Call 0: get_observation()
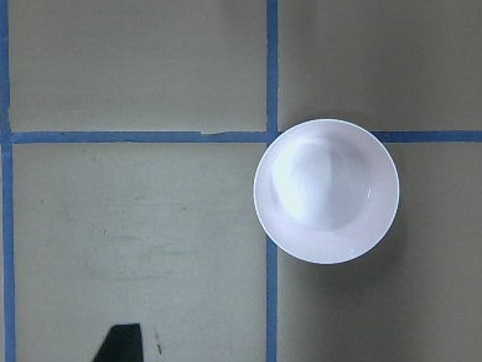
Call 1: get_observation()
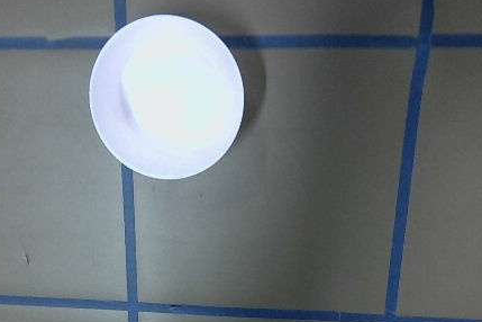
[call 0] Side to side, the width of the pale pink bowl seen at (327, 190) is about twelve centimetres.
